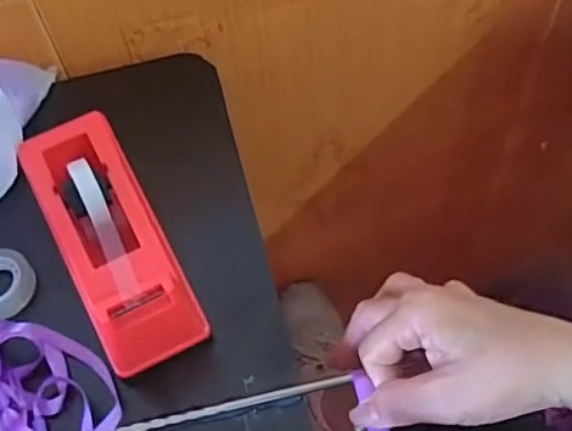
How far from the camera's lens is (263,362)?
1.342 ft

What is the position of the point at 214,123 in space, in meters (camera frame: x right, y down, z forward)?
(-0.058, -0.075, 0.556)

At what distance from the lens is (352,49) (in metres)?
0.64

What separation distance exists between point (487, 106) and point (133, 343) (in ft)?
1.84

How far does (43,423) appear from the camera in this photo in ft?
1.25

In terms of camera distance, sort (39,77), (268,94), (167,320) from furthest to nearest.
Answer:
(268,94), (39,77), (167,320)

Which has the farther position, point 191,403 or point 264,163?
point 264,163

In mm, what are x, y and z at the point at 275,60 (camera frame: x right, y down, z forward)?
(-10, -141, 624)

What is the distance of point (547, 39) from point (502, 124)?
0.463ft

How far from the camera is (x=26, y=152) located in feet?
1.35

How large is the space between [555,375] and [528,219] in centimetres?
72.1

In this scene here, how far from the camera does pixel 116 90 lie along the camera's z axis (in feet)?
1.86

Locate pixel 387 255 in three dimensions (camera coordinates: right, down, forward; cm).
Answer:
(15.2, 5.9, 101.9)

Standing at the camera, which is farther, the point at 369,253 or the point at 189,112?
the point at 369,253

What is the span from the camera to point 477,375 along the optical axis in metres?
0.32

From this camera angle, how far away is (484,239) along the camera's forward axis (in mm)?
1023

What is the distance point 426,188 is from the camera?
36.15 inches

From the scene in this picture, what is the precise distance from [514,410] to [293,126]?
0.42 meters

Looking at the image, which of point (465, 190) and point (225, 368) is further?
point (465, 190)

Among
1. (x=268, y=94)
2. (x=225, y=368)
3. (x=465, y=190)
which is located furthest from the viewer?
(x=465, y=190)

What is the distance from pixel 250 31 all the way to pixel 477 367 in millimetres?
375

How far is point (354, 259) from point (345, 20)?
0.46 meters

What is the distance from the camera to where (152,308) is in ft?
1.16
